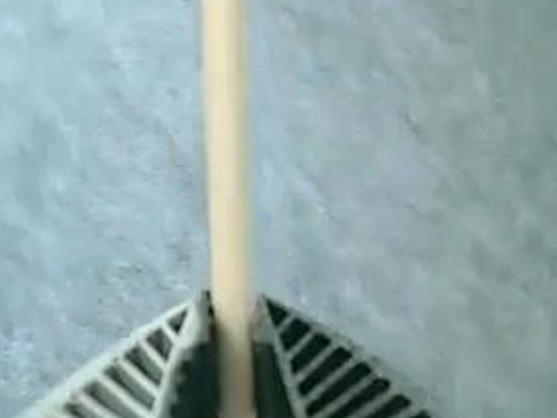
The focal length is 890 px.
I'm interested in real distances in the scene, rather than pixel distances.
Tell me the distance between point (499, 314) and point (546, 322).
1.8 centimeters
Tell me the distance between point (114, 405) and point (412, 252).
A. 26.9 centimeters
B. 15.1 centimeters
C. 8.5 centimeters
A
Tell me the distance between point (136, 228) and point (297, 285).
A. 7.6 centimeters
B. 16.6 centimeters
A
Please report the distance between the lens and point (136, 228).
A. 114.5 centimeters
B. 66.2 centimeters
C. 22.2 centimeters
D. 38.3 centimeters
D
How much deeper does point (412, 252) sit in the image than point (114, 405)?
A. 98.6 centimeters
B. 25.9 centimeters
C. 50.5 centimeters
B
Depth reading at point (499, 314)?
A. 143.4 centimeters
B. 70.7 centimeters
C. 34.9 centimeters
C
